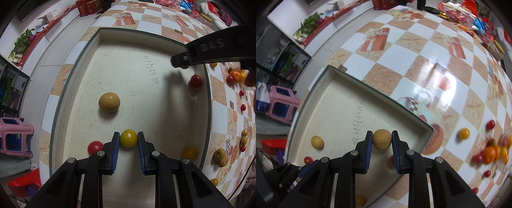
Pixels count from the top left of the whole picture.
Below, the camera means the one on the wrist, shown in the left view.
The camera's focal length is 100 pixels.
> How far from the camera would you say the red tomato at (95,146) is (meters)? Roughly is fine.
around 0.11 meters
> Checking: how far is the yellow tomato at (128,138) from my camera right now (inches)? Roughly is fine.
around 4 inches
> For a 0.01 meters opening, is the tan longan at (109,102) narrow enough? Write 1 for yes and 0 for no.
0
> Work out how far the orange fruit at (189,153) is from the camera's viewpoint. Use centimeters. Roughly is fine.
around 11 centimeters
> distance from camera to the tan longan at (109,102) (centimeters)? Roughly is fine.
around 12 centimeters
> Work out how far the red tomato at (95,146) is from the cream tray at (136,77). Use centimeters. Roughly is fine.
around 12 centimeters
